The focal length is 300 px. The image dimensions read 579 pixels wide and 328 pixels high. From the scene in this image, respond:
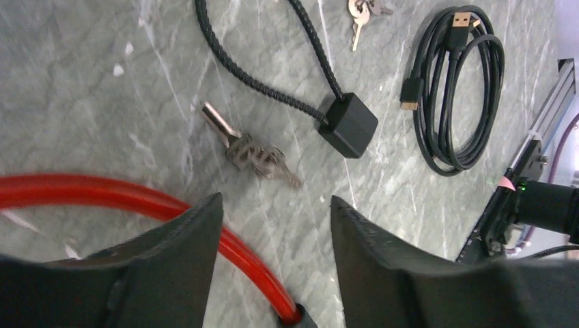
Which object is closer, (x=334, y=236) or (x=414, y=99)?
(x=334, y=236)

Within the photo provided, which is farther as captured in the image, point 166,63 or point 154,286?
point 166,63

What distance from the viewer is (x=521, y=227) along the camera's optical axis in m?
0.454

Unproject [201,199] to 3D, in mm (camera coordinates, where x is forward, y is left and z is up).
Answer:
(160, 47, -18)

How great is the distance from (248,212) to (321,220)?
6.1cm

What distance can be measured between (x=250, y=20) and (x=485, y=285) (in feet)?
0.533

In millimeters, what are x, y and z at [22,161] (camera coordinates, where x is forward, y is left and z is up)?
(115, 105, 2)

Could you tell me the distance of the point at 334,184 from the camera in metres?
0.216

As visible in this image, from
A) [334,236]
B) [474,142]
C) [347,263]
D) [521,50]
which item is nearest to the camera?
[347,263]

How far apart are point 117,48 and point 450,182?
1.061ft

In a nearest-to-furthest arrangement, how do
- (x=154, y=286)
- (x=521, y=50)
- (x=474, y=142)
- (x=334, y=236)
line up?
(x=154, y=286)
(x=334, y=236)
(x=474, y=142)
(x=521, y=50)

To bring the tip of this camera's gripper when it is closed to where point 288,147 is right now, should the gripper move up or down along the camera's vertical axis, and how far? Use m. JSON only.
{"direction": "up", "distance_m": 0.029}

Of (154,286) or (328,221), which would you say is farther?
(328,221)

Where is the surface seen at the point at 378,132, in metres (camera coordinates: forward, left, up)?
(0.237, -0.072, 0.026)

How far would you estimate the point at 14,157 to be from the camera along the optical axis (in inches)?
4.47

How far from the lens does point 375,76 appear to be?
22.5 cm

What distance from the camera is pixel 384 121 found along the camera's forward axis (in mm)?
239

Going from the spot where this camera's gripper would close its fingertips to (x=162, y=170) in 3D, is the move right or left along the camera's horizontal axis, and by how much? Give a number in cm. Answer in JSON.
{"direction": "left", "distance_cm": 5.7}

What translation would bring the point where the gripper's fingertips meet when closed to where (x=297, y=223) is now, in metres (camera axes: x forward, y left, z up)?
(0.053, -0.012, -0.022)

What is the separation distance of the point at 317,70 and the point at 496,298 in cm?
17.5

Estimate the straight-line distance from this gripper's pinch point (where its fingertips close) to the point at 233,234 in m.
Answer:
0.039

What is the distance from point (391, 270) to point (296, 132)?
0.136 meters

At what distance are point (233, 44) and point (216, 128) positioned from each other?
0.151 feet

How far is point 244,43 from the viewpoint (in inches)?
6.32

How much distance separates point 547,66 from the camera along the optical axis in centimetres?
44.8

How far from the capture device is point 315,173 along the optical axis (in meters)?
0.204

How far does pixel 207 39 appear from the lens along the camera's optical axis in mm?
147
